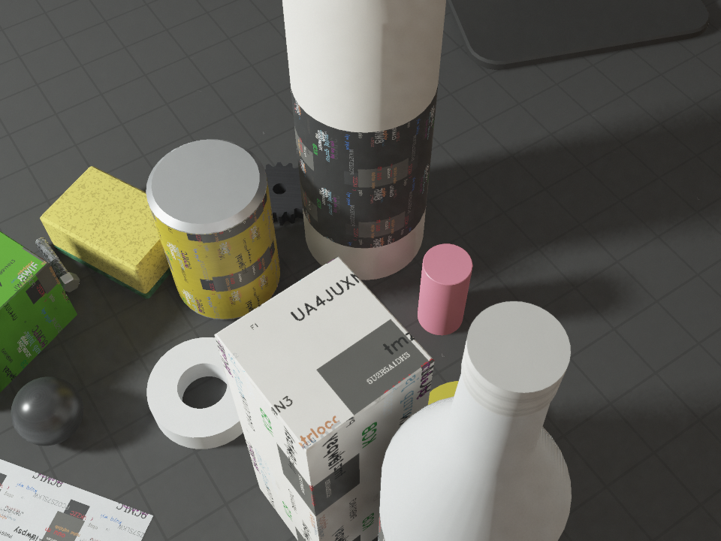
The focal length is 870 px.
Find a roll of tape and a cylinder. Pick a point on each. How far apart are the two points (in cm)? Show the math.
Roll of tape: pixel (173, 387), depth: about 55.5 cm
Cylinder: pixel (444, 288), depth: about 54.6 cm
Offset across the image: about 18.4 cm
Depth offset = 55.5 - 54.6 = 0.9 cm
Distance = sqrt(offset across the image^2 + depth offset^2) = sqrt(18.4^2 + 0.9^2) = 18.4 cm
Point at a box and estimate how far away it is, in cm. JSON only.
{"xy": [324, 399], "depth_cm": 35.6}
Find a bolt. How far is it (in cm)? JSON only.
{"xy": [58, 266], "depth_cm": 61.7}
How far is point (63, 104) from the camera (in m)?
0.716
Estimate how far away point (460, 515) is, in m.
0.310
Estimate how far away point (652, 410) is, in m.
0.565
